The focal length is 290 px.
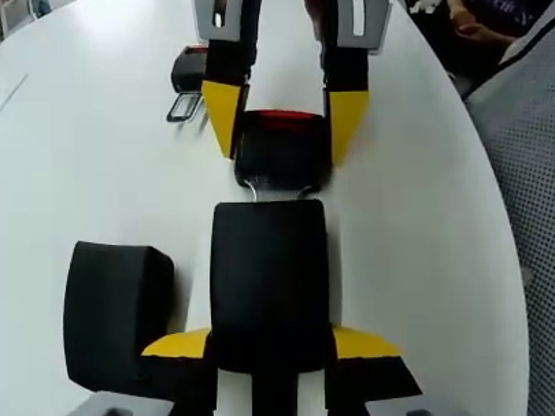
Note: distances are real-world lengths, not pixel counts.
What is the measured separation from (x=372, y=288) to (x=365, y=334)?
1.96 inches

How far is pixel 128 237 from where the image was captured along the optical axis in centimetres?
16.2

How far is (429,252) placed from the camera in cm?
15.1

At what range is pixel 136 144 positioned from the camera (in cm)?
19.7

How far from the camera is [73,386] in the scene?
0.378 ft

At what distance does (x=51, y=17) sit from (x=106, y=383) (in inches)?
31.87

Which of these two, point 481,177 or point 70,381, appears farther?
point 481,177

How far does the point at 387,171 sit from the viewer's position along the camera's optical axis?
177mm

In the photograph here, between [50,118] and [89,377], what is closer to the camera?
[89,377]

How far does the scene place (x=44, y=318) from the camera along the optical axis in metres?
0.13

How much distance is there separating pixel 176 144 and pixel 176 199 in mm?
46

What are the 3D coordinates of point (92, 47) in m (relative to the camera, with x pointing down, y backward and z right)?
(-0.216, -0.292, -0.252)

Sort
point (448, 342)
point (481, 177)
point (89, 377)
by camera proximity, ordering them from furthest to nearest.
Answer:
point (481, 177), point (448, 342), point (89, 377)

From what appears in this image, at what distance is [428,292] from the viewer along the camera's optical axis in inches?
5.52

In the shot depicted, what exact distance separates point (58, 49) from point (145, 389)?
0.50 meters

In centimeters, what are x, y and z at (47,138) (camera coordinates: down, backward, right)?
(-6.3, -21.0, -22.2)

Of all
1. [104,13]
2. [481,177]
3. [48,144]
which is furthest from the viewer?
[104,13]

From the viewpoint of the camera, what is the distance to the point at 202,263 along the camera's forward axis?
154 mm

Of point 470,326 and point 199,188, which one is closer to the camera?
point 470,326

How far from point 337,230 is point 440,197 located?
7.4cm

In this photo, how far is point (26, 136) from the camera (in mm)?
216

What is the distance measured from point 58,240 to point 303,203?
0.17 meters

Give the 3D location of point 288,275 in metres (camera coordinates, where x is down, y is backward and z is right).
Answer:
(0.027, -0.115, 0.005)
